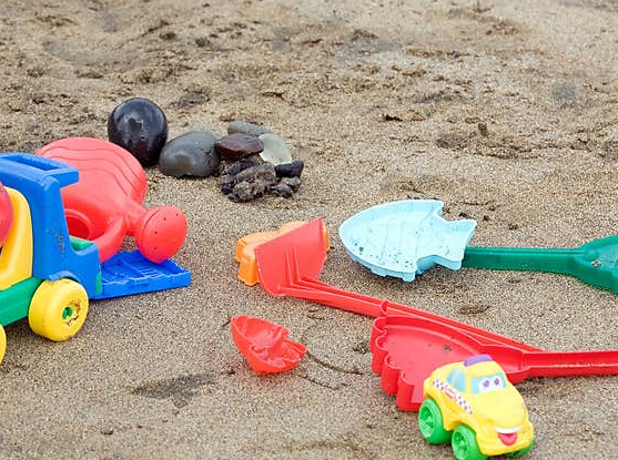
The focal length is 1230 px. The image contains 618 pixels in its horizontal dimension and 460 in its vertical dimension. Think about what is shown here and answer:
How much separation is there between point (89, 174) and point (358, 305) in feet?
2.59

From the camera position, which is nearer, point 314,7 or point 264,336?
point 264,336

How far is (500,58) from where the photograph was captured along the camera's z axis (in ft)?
15.5

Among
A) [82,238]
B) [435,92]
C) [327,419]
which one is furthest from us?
[435,92]

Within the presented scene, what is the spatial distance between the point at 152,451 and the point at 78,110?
2002 millimetres

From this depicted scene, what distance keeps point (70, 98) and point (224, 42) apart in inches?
29.2

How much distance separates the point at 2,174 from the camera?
2834 millimetres

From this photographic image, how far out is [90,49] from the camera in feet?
15.4

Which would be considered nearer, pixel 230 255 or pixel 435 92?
pixel 230 255

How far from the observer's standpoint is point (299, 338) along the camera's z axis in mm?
2944

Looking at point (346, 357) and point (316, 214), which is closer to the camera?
point (346, 357)

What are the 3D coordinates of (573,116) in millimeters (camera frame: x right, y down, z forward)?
(903, -386, 4259)

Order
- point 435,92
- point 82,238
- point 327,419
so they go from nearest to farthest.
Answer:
point 327,419, point 82,238, point 435,92

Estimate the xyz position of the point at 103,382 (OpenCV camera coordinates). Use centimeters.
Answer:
(-46, 34, 272)

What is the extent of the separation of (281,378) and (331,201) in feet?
3.38

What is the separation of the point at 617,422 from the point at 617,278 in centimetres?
63

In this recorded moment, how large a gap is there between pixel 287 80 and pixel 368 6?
833mm

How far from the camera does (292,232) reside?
3189mm

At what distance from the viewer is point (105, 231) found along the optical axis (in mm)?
3158

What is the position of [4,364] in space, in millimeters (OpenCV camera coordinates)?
(-696, 307, 2776)

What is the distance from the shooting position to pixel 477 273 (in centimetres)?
328

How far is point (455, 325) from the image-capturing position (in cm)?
290

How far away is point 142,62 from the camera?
15.1 ft
